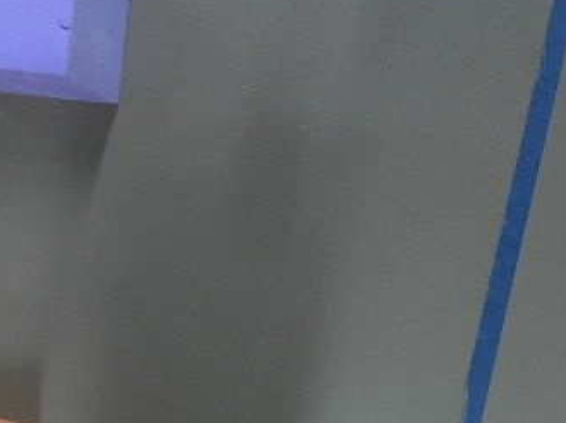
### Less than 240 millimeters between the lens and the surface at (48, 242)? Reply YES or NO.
NO

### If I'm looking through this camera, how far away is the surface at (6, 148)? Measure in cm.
around 35.2 centimeters

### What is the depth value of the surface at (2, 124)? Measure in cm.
around 35.2 centimeters

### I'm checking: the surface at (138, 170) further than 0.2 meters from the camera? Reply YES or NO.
YES

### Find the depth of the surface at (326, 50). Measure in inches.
around 13.4 inches

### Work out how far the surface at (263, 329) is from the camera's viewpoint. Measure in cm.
around 34.0 centimeters

